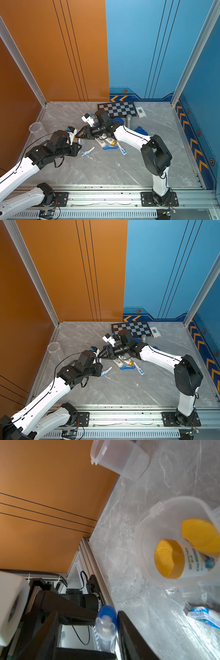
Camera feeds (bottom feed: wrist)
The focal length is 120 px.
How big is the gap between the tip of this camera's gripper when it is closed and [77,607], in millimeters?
43

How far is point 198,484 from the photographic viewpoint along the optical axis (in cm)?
25.1

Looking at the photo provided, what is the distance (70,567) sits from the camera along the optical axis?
712 mm

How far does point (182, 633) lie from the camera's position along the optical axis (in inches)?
9.49

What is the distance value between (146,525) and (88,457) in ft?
1.32

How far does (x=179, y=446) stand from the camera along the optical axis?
0.946 ft

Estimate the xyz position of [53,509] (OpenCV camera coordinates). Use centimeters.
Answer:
(-23.4, -15.7, 47.1)

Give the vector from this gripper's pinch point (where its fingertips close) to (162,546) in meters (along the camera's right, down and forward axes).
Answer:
(0.075, -0.052, 0.058)

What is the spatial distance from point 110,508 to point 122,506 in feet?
0.22

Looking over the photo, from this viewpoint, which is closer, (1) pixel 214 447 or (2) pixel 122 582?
(1) pixel 214 447

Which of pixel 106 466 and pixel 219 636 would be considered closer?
pixel 219 636

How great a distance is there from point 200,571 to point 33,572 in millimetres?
700

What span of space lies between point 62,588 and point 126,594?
525 mm

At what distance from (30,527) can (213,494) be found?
1.835 feet

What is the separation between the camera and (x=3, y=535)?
0.44 meters

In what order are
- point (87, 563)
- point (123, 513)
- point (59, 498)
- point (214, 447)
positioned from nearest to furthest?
point (214, 447) < point (123, 513) < point (59, 498) < point (87, 563)

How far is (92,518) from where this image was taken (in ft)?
1.89

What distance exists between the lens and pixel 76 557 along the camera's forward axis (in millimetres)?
648

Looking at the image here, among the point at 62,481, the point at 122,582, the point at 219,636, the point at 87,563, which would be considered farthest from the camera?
the point at 87,563

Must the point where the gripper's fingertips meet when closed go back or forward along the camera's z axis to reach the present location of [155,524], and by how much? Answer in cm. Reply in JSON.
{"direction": "forward", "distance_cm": 5.9}

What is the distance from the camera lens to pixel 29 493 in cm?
39.8

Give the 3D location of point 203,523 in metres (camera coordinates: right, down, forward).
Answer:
(0.081, -0.022, 0.126)

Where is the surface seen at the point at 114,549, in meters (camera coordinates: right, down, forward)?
(0.009, -0.002, 0.412)

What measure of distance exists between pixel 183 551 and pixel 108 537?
30.7 centimetres

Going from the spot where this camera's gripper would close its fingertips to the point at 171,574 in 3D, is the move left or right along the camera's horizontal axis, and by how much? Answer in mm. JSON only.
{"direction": "right", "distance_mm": 81}

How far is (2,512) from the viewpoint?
1.285 ft

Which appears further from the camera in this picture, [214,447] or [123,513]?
[123,513]
